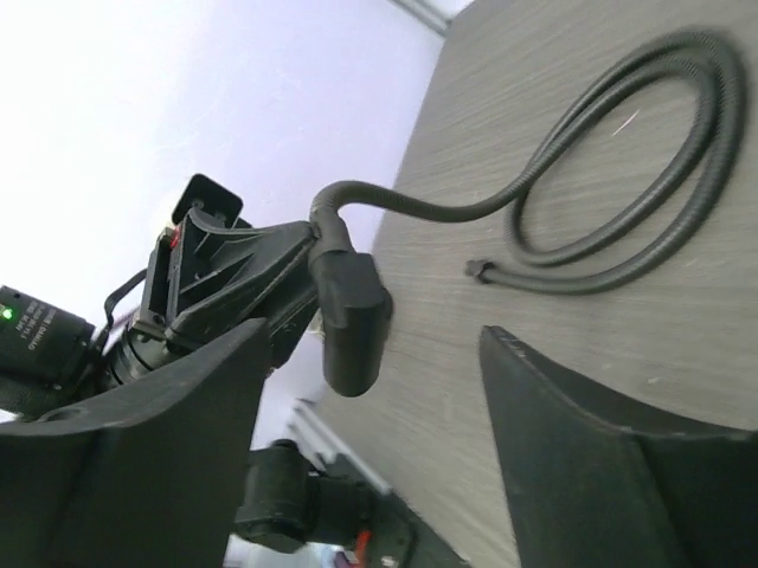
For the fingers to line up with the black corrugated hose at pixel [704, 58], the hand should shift 22 cm right.
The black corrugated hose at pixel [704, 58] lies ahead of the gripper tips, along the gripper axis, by 24 cm.
